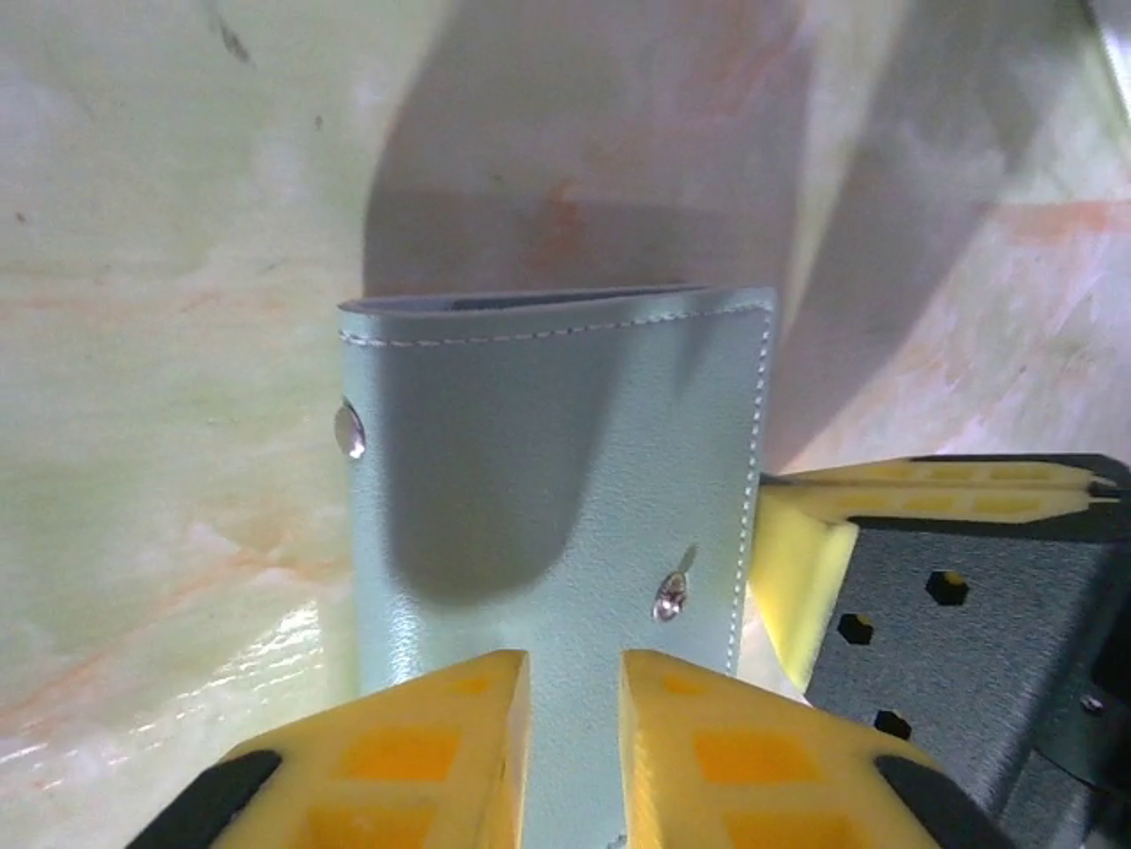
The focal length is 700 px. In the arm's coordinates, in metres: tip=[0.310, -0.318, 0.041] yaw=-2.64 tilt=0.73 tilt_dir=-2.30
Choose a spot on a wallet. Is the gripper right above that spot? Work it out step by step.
Wallet: pixel (552, 450)
Going straight down, the gripper lands at: (526, 608)
Error right in the picture ≈ 0.003 m
Error up in the picture ≈ 0.024 m
Picture right, in the arm's axes = (cos(yaw), sin(yaw)) = (cos(-2.64), sin(-2.64)) = (-0.877, -0.481)
Picture up, in the arm's axes = (-sin(yaw), cos(yaw)) = (0.481, -0.877)
Move = error right × picture right + error up × picture up = 0.003 × (-0.877, -0.481) + 0.024 × (0.481, -0.877) = (0.009, -0.022) m
Goal = tip + move = (0.310, -0.318) + (0.009, -0.022) = (0.319, -0.340) m
Length of the move = √(0.009² + (-0.022)²) = 0.024 m
Lined up (within 0.02 m)? 0.024 ≥ 0.02, so no
